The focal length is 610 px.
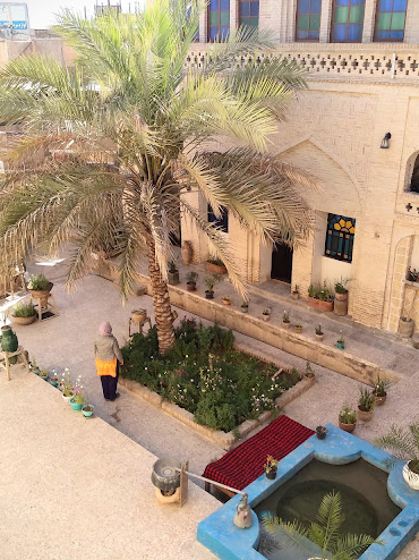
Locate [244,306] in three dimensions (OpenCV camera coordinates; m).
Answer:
(0.68, 0.52, 11.94)

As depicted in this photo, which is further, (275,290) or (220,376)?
(275,290)

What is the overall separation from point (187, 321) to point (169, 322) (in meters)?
1.60

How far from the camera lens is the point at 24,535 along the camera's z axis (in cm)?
669

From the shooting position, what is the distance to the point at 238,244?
43.2 feet

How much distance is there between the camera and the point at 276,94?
8.56 metres

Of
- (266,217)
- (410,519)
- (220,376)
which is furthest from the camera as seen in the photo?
(220,376)

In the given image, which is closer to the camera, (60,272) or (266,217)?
(266,217)

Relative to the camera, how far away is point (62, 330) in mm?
11846

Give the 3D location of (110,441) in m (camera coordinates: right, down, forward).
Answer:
(-1.34, 2.18, 8.21)

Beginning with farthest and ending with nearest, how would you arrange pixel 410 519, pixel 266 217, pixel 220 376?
pixel 220 376
pixel 266 217
pixel 410 519

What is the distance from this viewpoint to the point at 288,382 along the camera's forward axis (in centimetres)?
993

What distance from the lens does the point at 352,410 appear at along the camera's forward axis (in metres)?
9.14

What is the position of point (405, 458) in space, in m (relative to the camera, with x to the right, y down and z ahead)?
(2.53, 2.30, 7.88)

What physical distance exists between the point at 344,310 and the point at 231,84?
4862mm

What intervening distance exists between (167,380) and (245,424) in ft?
5.03

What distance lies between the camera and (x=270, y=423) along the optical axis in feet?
29.1

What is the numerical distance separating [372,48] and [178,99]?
12.3ft

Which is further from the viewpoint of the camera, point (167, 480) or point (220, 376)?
point (220, 376)

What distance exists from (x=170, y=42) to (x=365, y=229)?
4.82 meters

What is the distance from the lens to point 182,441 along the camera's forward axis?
28.7 ft

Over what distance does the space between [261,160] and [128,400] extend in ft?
14.1

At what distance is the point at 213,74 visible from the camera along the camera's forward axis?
8.23 metres
